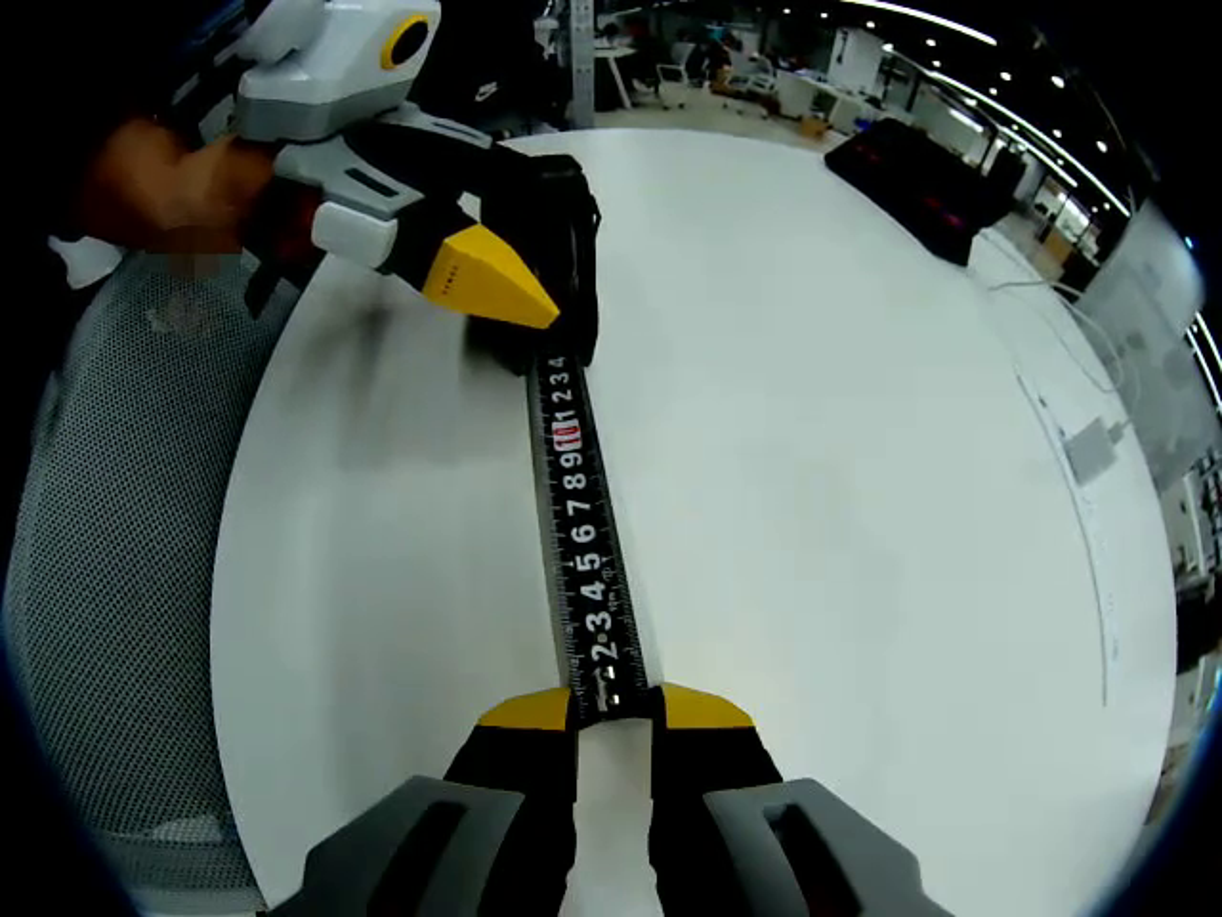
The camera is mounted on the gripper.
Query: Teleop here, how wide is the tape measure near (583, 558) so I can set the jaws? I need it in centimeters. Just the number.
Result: 2.4
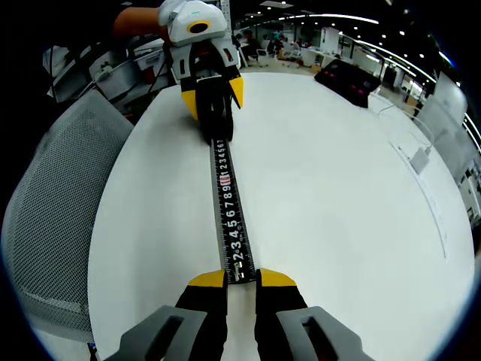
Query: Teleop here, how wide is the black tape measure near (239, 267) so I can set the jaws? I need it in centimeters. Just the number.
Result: 2.5
